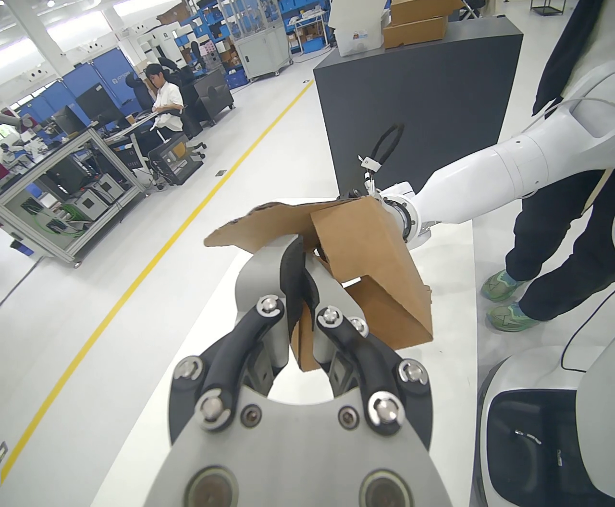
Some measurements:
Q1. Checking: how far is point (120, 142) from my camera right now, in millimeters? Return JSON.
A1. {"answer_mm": 2620}

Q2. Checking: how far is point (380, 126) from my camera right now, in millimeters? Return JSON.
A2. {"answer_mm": 1002}

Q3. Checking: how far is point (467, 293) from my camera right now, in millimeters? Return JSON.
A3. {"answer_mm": 426}

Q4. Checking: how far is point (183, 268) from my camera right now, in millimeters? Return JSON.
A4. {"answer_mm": 1784}

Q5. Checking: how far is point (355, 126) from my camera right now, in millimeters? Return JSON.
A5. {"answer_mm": 1044}

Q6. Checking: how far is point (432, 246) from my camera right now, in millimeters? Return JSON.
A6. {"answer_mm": 510}

